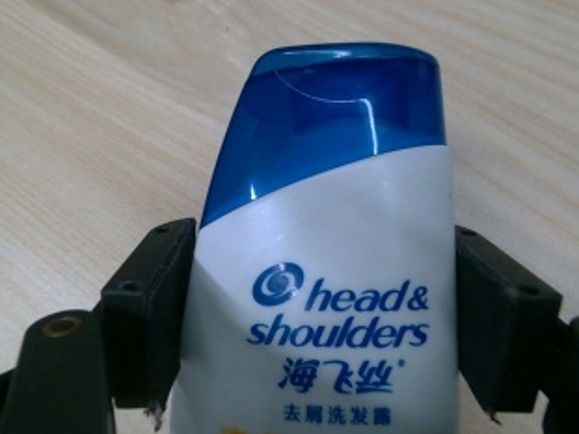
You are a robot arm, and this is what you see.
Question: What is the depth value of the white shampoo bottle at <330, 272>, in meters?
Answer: The depth of the white shampoo bottle at <330, 272> is 0.075 m.

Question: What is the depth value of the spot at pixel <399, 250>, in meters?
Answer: The depth of the spot at pixel <399, 250> is 0.076 m.

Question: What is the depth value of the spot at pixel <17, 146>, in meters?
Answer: The depth of the spot at pixel <17, 146> is 0.142 m.

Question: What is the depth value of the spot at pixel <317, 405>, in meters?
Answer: The depth of the spot at pixel <317, 405> is 0.074 m.

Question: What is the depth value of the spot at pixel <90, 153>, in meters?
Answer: The depth of the spot at pixel <90, 153> is 0.140 m.

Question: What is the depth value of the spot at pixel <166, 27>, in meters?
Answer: The depth of the spot at pixel <166, 27> is 0.151 m.

